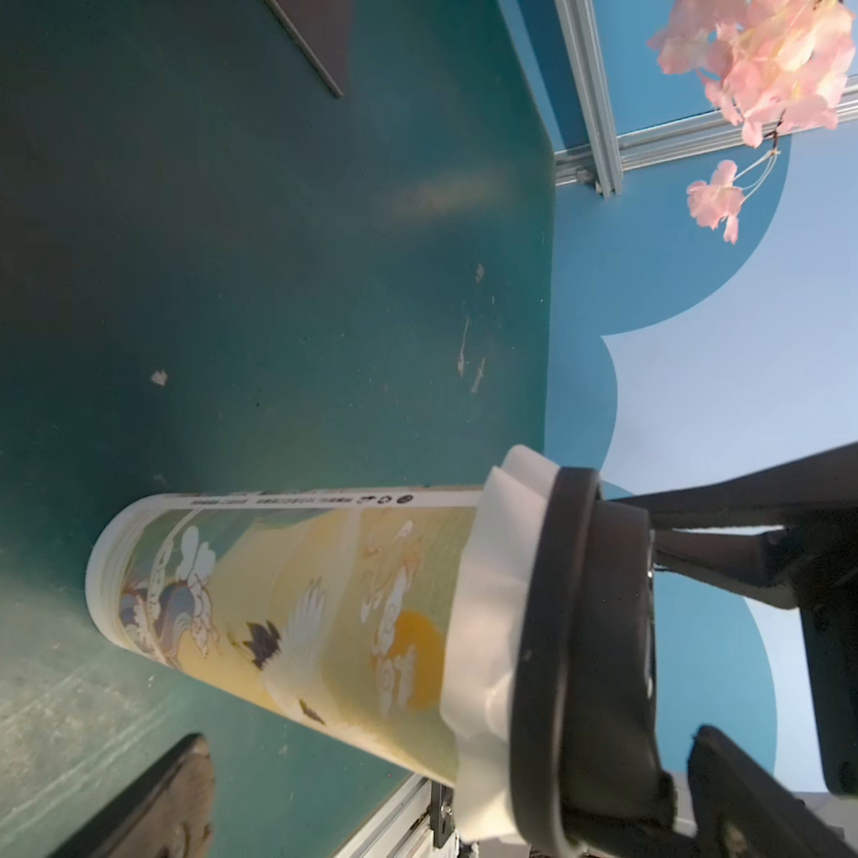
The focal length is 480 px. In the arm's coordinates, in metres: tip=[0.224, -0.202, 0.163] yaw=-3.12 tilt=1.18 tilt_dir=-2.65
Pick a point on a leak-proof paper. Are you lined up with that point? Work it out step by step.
Leak-proof paper: at (490, 595)
Spot straight below the gripper: (357, 691)
Error right in the image ≈ 0.003 m
Error up in the image ≈ 0.023 m
Image right, in the arm's axes = (cos(yaw), sin(yaw)) = (cos(-3.12), sin(-3.12)) = (-1.000, -0.022)
Image up, in the arm's axes = (-sin(yaw), cos(yaw)) = (0.022, -1.000)
Move = error right × image right + error up × image up = 0.003 × (-1.000, -0.022) + 0.023 × (0.022, -1.000) = (-0.002, -0.023) m
Goal = tip + move = (0.224, -0.202) + (-0.002, -0.023) = (0.222, -0.225) m
Distance to move = √((-0.002)² + (-0.023)²) = 0.023 m
Lined up (within 0.02 m)? 0.023 ≥ 0.02, so no
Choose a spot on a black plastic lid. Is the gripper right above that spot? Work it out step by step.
Black plastic lid: at (562, 652)
Spot straight below the gripper: (357, 691)
Error right in the image ≈ 0.002 m
Error up in the image ≈ 0.016 m
Image right, in the arm's axes = (cos(yaw), sin(yaw)) = (cos(-3.12), sin(-3.12)) = (-1.000, -0.022)
Image up, in the arm's axes = (-sin(yaw), cos(yaw)) = (0.022, -1.000)
Move = error right × image right + error up × image up = 0.002 × (-1.000, -0.022) + 0.016 × (0.022, -1.000) = (-0.002, -0.016) m
Goal = tip + move = (0.224, -0.202) + (-0.002, -0.016) = (0.222, -0.218) m
Distance to move = √((-0.002)² + (-0.016)²) = 0.016 m
Lined up (within 0.02 m)? 0.016 < 0.02, so yes
